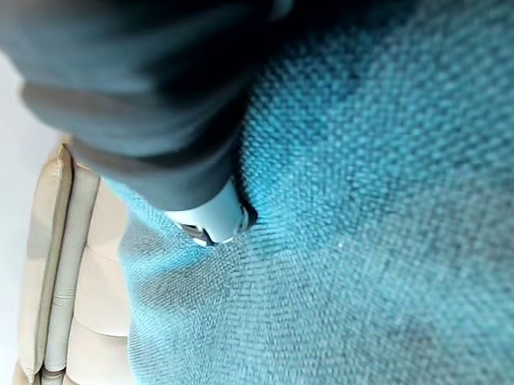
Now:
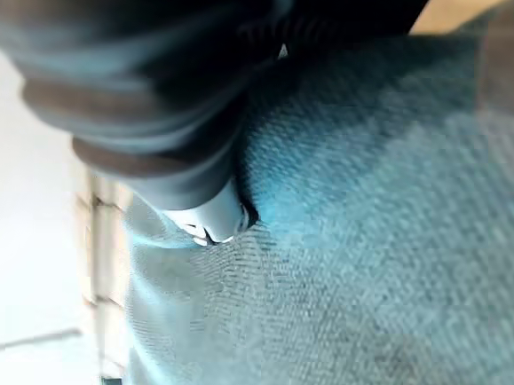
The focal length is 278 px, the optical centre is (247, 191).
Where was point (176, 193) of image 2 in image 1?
moved
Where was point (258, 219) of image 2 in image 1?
moved
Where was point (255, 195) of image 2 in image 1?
moved
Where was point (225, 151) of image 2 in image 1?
on the gripper
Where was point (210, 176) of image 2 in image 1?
on the gripper
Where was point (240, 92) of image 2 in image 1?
on the gripper
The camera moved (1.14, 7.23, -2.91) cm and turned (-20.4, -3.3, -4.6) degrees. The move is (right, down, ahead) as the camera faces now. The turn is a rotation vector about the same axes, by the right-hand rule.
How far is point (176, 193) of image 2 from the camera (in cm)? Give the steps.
Same point in image 1: it moved, so can't triangulate
Estimated depth ≈ 7.7 cm
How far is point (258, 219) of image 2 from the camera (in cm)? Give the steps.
Same point in image 1: it moved, so can't triangulate
Estimated depth ≈ 9.5 cm
